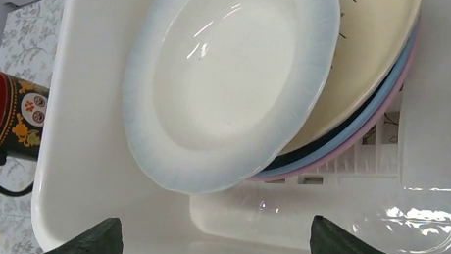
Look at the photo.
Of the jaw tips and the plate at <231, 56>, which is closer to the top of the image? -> The plate at <231, 56>
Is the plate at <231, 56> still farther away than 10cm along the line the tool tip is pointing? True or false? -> True
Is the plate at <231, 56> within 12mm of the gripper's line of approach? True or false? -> False
